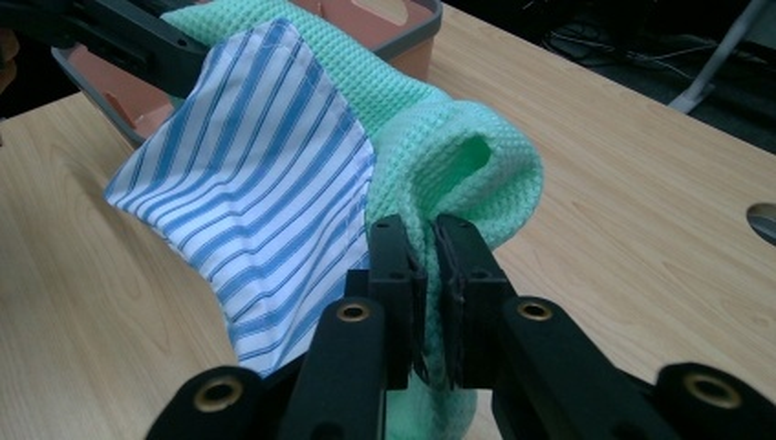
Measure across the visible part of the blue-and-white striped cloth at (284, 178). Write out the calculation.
Actual size ~ 6.5 cm
Endpoints: (185, 260), (356, 119)
Apparent size = sqrt((356 - 185)**2 + (260 - 119)**2) = 222 px
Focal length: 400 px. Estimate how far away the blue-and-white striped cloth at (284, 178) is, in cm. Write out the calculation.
Depth = focal length * actual size / apparent size = 400 * 6.5 / 222 = 11.7 cm
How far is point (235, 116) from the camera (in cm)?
12.3
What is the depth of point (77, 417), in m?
0.224
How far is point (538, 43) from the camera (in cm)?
173.1
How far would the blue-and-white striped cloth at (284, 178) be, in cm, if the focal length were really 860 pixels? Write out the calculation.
Depth = focal length * actual size / apparent size = 860 * 6.5 / 222 = 25.2 cm
